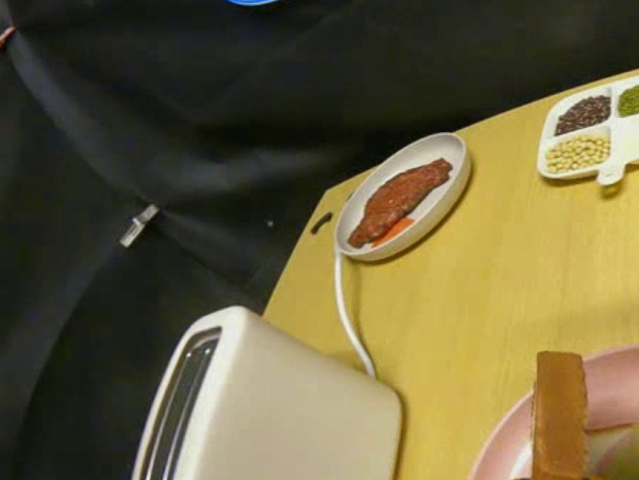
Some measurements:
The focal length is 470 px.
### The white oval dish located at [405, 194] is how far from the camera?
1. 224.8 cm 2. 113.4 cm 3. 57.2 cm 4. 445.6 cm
3

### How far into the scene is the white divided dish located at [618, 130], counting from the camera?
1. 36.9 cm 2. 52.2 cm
1

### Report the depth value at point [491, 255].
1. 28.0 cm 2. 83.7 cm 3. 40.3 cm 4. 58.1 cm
3

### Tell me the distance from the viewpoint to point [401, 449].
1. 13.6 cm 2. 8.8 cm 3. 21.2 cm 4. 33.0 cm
4

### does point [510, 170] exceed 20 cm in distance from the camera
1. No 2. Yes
2

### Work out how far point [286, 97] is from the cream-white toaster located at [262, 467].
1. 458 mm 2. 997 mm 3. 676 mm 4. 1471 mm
3

